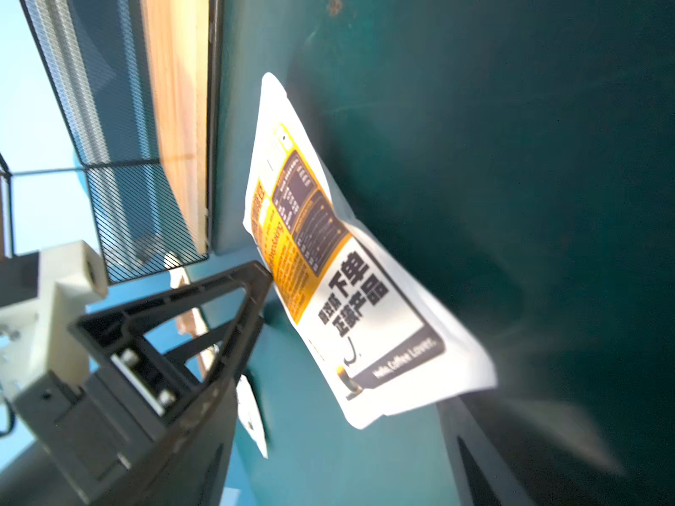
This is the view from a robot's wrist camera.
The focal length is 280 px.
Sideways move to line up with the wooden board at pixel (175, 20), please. 0.114 metres left
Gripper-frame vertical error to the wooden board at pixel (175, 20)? 0.128 metres up
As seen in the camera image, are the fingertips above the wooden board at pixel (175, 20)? no
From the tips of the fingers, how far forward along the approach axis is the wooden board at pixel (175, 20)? 0.175 metres
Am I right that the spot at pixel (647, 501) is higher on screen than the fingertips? no
